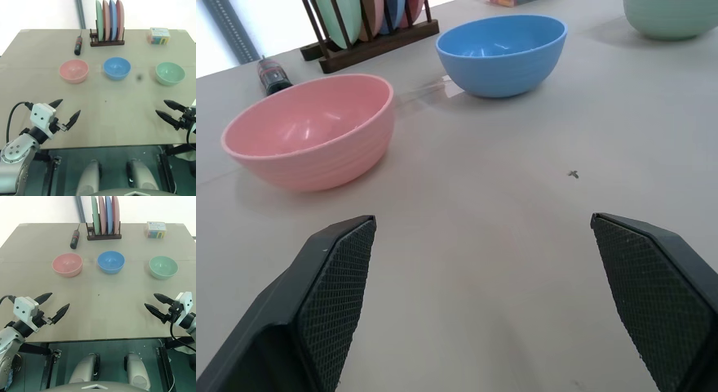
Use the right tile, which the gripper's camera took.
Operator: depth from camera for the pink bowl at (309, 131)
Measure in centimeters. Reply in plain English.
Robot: About 33.2 centimeters.
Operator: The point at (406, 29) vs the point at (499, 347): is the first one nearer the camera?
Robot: No
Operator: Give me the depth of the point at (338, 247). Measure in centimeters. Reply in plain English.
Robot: Around 7.4 centimeters.
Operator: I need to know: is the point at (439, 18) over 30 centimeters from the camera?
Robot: Yes
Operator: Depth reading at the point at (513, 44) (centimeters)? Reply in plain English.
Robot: Around 39.8 centimeters.
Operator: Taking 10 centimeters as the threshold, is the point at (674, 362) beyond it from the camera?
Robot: No
